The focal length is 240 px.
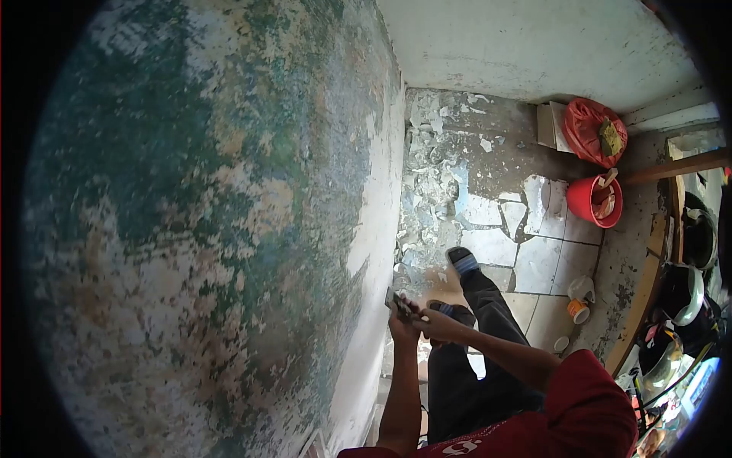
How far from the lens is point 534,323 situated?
1064 mm

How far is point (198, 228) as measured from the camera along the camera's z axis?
0.15 m

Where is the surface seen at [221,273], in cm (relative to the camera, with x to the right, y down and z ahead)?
(-14.5, 3.4, 17.8)

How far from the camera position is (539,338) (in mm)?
1060

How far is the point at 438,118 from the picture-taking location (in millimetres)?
998

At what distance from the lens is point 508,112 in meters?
0.91

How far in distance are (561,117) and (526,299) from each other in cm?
94.1

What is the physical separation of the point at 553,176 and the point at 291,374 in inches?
52.35

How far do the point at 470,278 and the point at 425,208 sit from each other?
39.7 centimetres

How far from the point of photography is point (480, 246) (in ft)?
3.55

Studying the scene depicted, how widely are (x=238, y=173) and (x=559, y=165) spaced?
1.33m

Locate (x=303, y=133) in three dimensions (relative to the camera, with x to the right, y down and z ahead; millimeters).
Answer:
(-101, -136, 278)

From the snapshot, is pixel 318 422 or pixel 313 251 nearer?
pixel 313 251

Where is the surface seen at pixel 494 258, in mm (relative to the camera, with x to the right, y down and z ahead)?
(577, 109, 1072)

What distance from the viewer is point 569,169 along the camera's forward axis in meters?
0.89

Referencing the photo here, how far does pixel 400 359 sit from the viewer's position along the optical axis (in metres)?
0.47

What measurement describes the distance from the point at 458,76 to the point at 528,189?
637mm

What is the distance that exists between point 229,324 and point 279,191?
0.521 feet

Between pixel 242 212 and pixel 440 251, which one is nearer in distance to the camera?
pixel 242 212

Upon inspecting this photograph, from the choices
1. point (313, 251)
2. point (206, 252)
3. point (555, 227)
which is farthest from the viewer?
point (555, 227)

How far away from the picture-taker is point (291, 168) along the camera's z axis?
269mm

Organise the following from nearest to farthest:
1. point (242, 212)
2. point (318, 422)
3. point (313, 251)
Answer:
point (242, 212) < point (313, 251) < point (318, 422)
